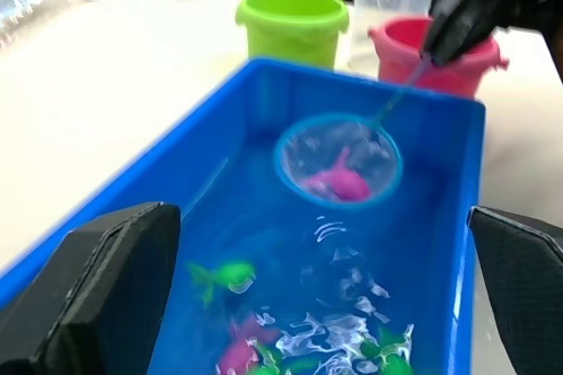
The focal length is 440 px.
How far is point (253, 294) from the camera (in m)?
0.262
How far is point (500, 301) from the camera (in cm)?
8.7
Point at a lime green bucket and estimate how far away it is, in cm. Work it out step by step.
Location: (295, 23)
Opposite edges: (236, 16), (344, 31)
Size in pixels = sqrt((344 - 236)^2 + (31 - 16)^2) = 109 px
True size ≈ 10.9 cm
Distance from the camera = focal length * true size / size in pixels = 440 * 10.9 / 109 = 44.0 cm
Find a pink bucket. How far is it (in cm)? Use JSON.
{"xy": [399, 64], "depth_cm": 38.6}
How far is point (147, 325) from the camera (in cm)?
7.6
